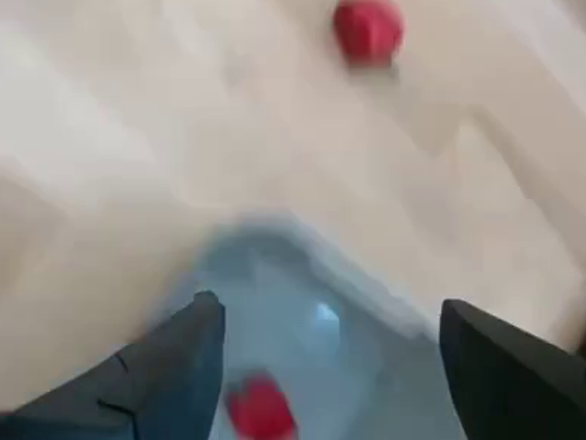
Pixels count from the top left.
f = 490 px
| depth reading for the surface at (8, 168) | 20.7 cm |
| farther target (the surface at (342, 284), the surface at (12, 148)) | The surface at (342, 284) |
| camera range to the surface at (23, 225) | 20.9 cm |
| the surface at (353, 342) depth (from camera) | 25.8 cm |
| depth of the surface at (354, 282) | 26.0 cm |
| Euclidean the surface at (12, 148)–the surface at (354, 282) | 17.3 cm |
